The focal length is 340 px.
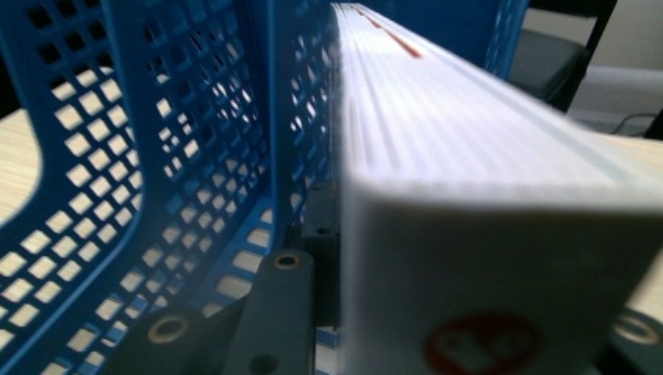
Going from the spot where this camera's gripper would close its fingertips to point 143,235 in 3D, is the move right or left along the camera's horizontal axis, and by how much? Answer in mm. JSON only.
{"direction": "left", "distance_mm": 118}

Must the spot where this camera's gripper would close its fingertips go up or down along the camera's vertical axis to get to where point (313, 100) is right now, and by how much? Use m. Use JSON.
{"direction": "up", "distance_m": 0.052}

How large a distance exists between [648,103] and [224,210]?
180.9 cm

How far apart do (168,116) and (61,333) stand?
0.397 feet

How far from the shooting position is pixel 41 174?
0.702 ft

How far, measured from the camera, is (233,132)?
26.3 centimetres

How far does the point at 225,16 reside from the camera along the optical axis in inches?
8.69

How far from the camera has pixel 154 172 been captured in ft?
0.634

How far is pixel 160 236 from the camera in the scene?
0.687 feet

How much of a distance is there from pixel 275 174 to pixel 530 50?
115.1 cm

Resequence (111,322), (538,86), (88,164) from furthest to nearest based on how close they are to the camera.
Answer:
(538,86) → (88,164) → (111,322)

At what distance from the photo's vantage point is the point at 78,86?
222 mm

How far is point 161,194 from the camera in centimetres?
20.3

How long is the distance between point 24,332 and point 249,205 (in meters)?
0.170

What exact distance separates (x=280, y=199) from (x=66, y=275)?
195 mm

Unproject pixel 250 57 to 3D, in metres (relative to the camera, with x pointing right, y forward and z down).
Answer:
(-0.060, 0.254, -0.098)

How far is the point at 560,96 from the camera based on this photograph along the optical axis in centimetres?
95.9

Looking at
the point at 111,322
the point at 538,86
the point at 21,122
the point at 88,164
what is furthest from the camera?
the point at 538,86

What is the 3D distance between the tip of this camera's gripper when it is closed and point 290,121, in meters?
0.068

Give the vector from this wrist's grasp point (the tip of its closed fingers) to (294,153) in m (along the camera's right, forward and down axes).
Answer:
(-0.027, 0.060, -0.023)

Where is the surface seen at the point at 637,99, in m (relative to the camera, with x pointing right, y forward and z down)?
(1.253, 1.381, -0.359)

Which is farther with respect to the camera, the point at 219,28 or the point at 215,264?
the point at 215,264

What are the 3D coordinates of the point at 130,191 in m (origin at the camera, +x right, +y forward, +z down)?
(-0.164, 0.278, 0.004)

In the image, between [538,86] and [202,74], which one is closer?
[202,74]

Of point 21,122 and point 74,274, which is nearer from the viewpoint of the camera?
point 74,274

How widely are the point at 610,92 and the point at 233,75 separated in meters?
1.705

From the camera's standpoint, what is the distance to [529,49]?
1035mm
